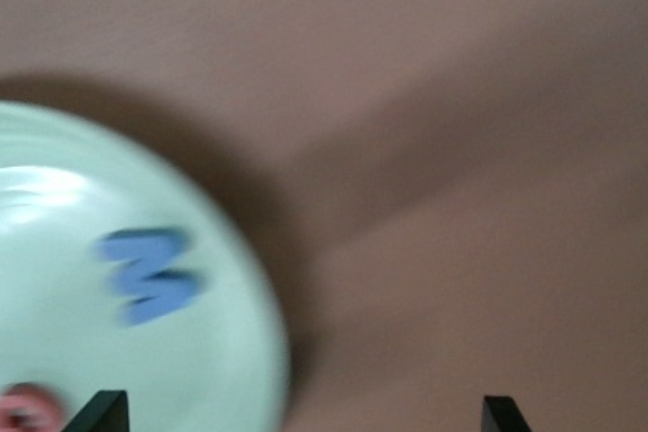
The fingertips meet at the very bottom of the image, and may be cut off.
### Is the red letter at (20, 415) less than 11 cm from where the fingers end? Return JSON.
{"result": false}

